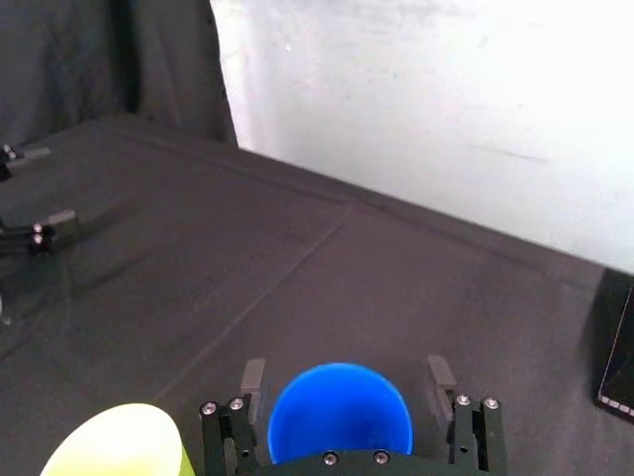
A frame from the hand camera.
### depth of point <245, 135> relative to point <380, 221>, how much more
About 57.2 cm.

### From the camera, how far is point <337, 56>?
About 71.8 cm.

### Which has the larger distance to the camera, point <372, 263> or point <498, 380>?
Point <372, 263>.

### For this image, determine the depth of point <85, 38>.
About 67.5 cm.

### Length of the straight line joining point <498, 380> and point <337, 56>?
About 63.2 cm.

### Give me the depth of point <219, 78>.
About 78.3 cm.

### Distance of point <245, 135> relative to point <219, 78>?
About 22.9 cm.

